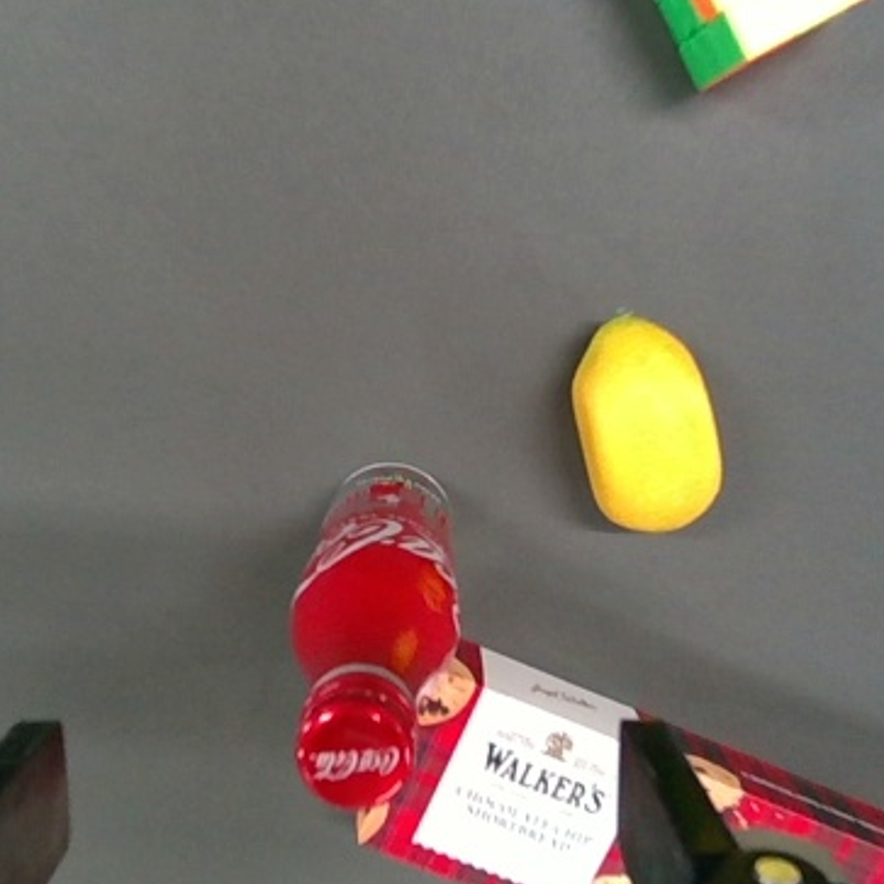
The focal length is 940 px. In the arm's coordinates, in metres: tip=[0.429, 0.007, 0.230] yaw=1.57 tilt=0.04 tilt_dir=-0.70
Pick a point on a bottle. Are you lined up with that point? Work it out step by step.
Bottle: pixel (376, 622)
Spot straight below the gripper: (384, 453)
Gap right in the image ≈ 0.003 m
Gap up in the image ≈ -0.018 m
Image right, in the arm's axes = (cos(yaw), sin(yaw)) = (cos(1.57), sin(1.57)) = (0.001, 1.000)
Image up, in the arm's axes = (-sin(yaw), cos(yaw)) = (-1.000, 0.001)
Move = gap right * image right + gap up * image up = 0.003 * (0.001, 1.000) + (-0.018) * (-1.000, 0.001) = (0.018, 0.003) m
New position = tip + move = (0.429, 0.007) + (0.018, 0.003) = (0.447, 0.010) m
Length of the move = sqrt(0.018^2 + 0.003^2) = 0.018 m
Lined up (within 0.02 m)? 0.018 < 0.02, so yes
